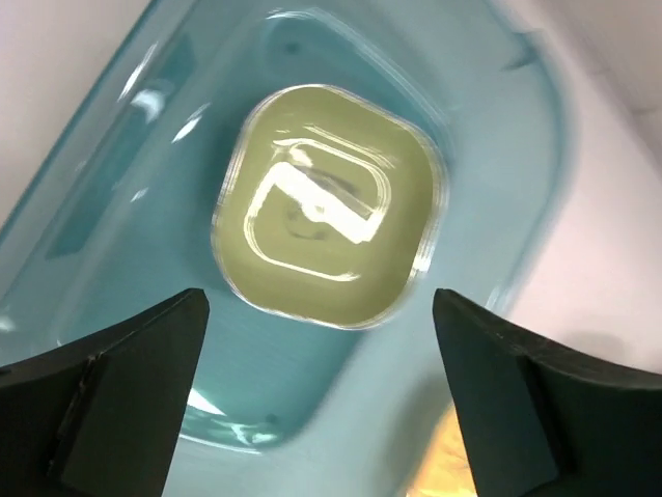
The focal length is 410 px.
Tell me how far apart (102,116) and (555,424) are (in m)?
0.27

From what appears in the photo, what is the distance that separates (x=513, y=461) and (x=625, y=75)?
1.426ft

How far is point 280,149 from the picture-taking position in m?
0.26

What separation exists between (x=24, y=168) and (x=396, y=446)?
13.15 inches

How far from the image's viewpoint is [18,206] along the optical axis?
0.23 metres

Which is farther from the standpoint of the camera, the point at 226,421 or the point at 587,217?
the point at 587,217

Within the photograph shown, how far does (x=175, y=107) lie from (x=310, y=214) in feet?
0.35

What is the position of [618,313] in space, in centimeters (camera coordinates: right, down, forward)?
(30.1, 6.8, 41.7)

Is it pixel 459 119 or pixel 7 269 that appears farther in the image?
pixel 459 119

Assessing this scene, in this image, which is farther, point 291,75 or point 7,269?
point 291,75

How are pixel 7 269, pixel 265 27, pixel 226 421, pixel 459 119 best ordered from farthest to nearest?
pixel 459 119 → pixel 226 421 → pixel 265 27 → pixel 7 269

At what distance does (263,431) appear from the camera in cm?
29.9

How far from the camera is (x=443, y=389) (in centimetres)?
35.1

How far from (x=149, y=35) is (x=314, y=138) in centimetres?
11.5

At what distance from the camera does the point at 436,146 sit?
0.32 metres

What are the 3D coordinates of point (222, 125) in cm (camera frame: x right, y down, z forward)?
(-7.0, -7.9, 26.2)

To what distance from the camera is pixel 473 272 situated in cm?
34.6

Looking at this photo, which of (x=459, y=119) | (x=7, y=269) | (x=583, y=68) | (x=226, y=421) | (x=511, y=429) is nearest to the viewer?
(x=511, y=429)

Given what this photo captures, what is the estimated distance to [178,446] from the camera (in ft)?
0.92

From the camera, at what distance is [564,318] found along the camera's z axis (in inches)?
15.36

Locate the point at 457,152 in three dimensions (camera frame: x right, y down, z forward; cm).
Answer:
(10.1, -7.7, 32.6)

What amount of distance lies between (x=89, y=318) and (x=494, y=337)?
24.5 cm

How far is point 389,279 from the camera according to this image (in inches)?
11.29
